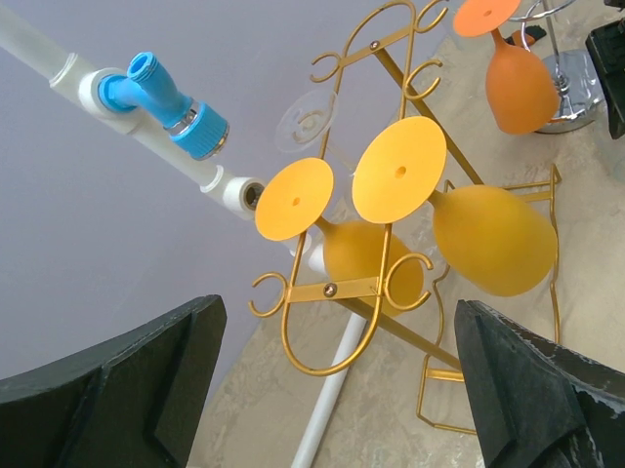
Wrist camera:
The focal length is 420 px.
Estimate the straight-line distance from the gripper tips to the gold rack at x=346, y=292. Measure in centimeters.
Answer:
11.7 cm.
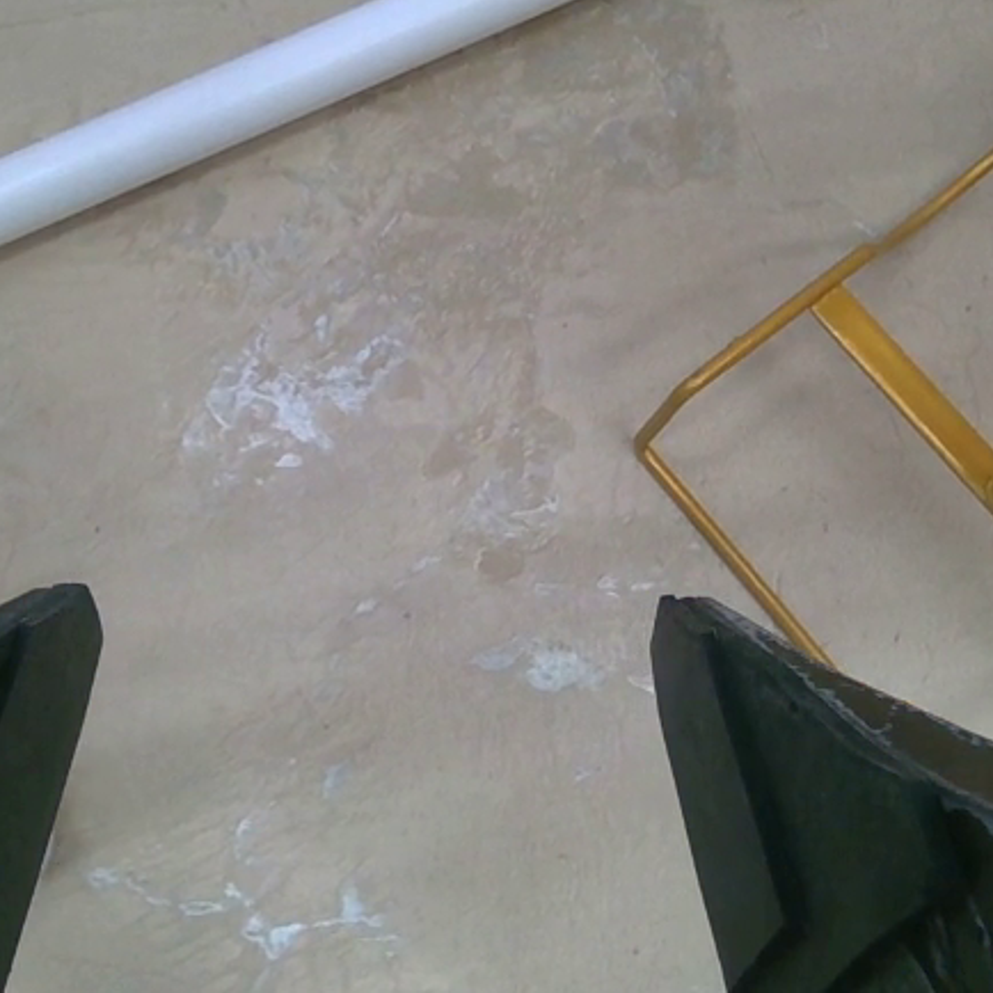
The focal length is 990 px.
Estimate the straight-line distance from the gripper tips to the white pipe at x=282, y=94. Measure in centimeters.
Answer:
23.0 cm.
